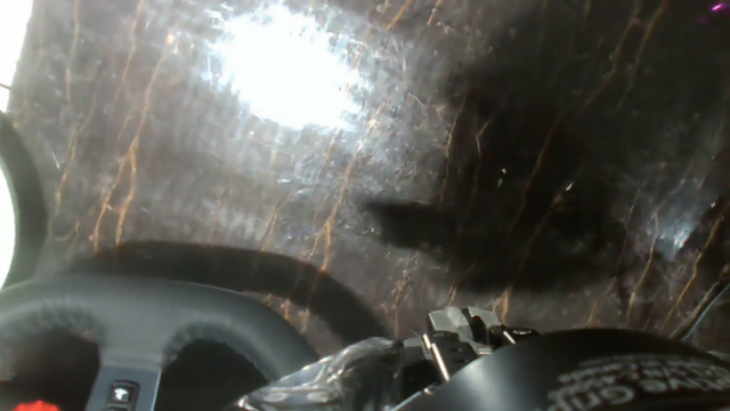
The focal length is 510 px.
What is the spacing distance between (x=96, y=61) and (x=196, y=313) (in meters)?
0.192

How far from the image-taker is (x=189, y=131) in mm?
366

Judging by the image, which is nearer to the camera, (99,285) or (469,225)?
(99,285)

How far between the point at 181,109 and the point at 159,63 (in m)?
0.033

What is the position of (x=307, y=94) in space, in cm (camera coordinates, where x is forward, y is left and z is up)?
(36.3, 4.6, 8.0)

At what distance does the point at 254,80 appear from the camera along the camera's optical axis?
14.16 inches

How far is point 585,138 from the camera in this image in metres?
0.375

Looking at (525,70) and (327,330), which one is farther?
(327,330)

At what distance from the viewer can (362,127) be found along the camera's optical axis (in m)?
0.369

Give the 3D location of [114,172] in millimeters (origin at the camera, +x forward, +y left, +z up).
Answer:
(370, 184, 26)

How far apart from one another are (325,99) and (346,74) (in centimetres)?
2.2

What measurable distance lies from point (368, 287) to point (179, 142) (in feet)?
0.571

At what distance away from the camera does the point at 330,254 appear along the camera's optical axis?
38.9cm

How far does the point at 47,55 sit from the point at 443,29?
0.269 metres

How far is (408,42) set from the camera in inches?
14.02

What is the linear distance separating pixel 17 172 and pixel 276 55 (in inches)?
7.89

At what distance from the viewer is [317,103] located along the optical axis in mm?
364

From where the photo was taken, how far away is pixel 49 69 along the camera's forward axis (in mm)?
353

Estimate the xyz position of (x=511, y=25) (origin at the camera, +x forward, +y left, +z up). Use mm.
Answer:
(355, -95, 125)

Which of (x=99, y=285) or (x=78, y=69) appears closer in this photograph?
(x=99, y=285)

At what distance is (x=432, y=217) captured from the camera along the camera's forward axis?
385 millimetres
